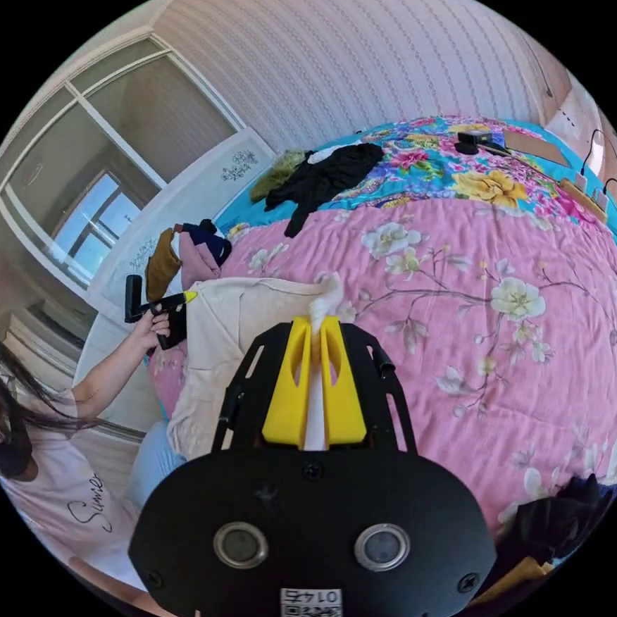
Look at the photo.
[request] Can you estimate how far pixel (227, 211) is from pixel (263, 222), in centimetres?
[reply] 69.0 centimetres
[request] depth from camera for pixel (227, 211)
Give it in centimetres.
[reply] 125.9 centimetres
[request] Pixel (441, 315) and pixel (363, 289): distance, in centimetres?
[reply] 14.3 centimetres
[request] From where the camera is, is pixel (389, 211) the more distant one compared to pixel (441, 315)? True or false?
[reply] True
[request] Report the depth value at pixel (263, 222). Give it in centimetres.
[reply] 79.1 centimetres
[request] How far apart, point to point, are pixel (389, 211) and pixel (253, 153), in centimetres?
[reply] 152.9 centimetres
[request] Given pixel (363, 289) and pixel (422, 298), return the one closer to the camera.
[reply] Pixel (422, 298)
